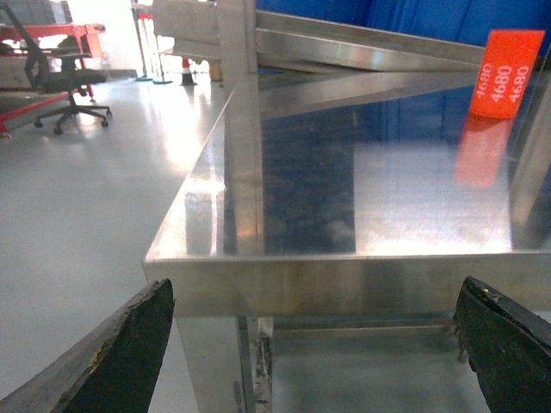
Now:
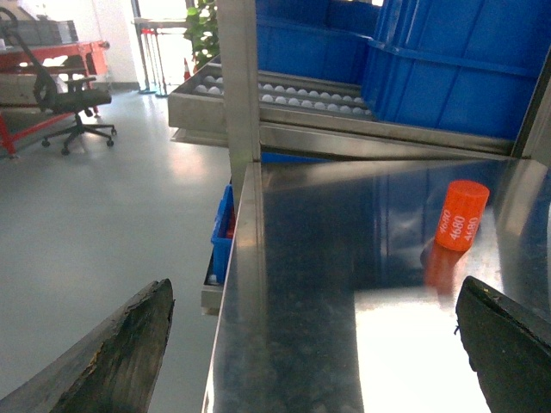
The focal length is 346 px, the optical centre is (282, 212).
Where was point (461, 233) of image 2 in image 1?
[505, 91]
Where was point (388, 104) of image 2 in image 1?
[401, 16]
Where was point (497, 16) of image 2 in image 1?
out of view
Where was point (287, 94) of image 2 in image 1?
hidden
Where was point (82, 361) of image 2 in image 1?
on the gripper
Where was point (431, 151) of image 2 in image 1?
[451, 62]
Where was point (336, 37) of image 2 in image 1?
out of view
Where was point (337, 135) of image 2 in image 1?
[344, 42]
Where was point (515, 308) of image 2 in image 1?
on the gripper
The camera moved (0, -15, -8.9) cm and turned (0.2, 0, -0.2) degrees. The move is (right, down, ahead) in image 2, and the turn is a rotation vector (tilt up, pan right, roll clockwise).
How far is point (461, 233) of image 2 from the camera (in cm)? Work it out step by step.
Match in image 1: (505, 91)
Lens distortion: small
Corrected for the turn = (505, 91) rotated by (-0.2, 0, 0.2) degrees = (505, 93)
Parallax in y = 93 - 233 = -140 px
Pixels from centre = 93 - 212 = -119 px
Depth = (focal length * move down - pixels from centre * move ahead) / parallax = (346 * (-15) - (-119) * (-8.9)) / (-140) = (-5190 - 1059.1) / (-140) = -6249.1 / (-140) = 44.6 cm
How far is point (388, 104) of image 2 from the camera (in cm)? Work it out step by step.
Match in image 1: (401, 16)
Lens distortion: small
Corrected for the turn = (401, 16) rotated by (-0.2, 0, 0.2) degrees = (401, 18)
Parallax in y = 18 - 104 = -86 px
Pixels from centre = 18 - 212 = -194 px
Depth = (focal length * move down - pixels from centre * move ahead) / parallax = (346 * (-15) - (-194) * (-8.9)) / (-86) = (-5190 - 1726.6) / (-86) = -6916.6 / (-86) = 80.4 cm
